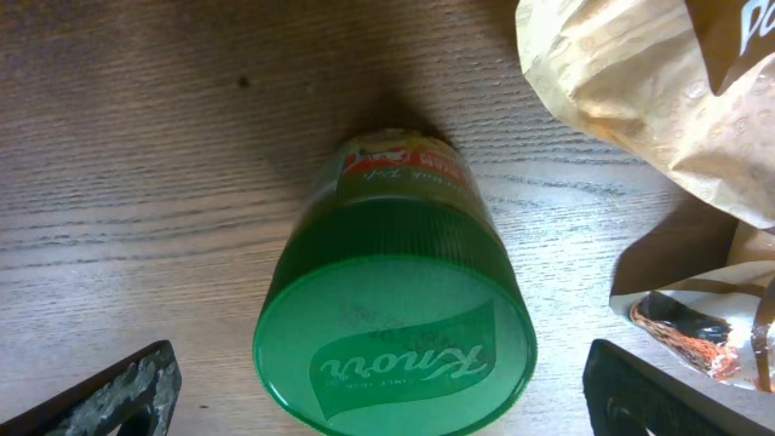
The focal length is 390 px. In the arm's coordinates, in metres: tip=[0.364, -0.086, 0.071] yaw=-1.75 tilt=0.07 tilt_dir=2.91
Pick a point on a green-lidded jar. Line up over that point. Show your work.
Green-lidded jar: at (394, 346)
Spot straight below the gripper: (383, 361)
Gap right in the image ≈ 0.003 m
Gap up in the image ≈ 0.008 m
Image right, in the arm's axes = (cos(yaw), sin(yaw)) = (cos(-1.75), sin(-1.75)) = (-0.178, -0.984)
Image up, in the arm's axes = (-sin(yaw), cos(yaw)) = (0.984, -0.178)
Move = gap right * image right + gap up * image up = 0.003 * (-0.178, -0.984) + 0.008 * (0.984, -0.178) = (0.007, -0.004) m
Goal = tip + move = (0.364, -0.086) + (0.007, -0.004) = (0.371, -0.090) m
Distance to move = sqrt(0.007^2 + (-0.004)^2) = 0.008 m
Lined up already (within 0.02 m)? 0.008 < 0.02, so yes
